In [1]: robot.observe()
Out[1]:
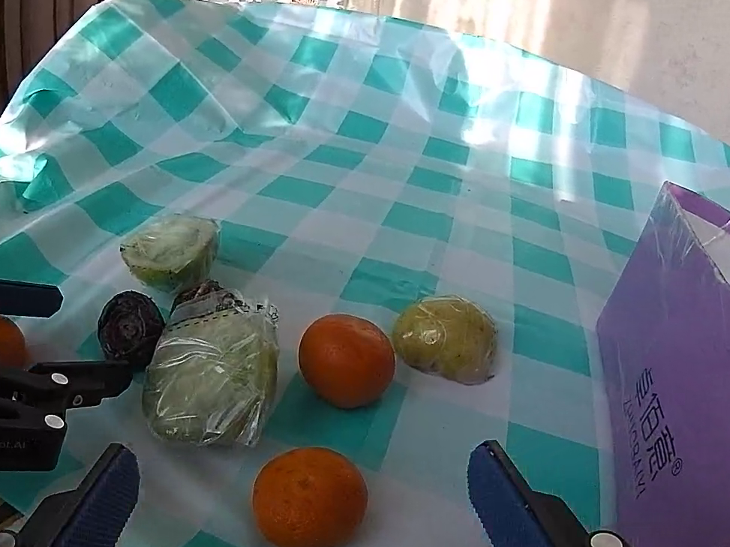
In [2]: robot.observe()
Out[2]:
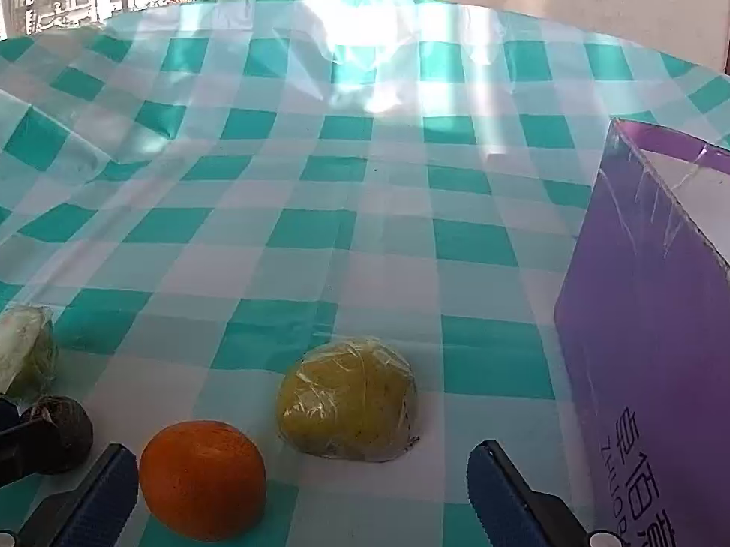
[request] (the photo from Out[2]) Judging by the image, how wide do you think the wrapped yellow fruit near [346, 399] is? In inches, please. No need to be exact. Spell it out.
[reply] two inches
